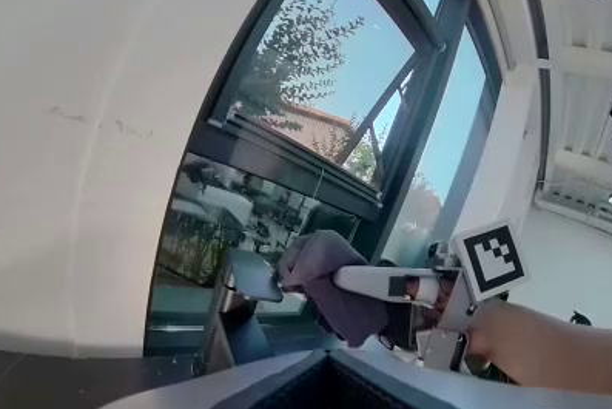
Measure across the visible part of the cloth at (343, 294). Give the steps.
Physical span ~ 13.7 cm
Edges: (292, 243), (380, 331)
Span in the image = sqrt((380 - 292)**2 + (331 - 243)**2) = 124 px
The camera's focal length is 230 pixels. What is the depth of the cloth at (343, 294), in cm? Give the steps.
Depth = focal length * physical span / span in the image = 230 * 13.7 / 124 = 25.4 cm
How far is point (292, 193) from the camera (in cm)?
79.9
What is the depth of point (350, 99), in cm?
75.6
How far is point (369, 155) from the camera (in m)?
0.907
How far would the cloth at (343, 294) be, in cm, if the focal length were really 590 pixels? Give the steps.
Depth = focal length * physical span / span in the image = 590 * 13.7 / 124 = 65.2 cm
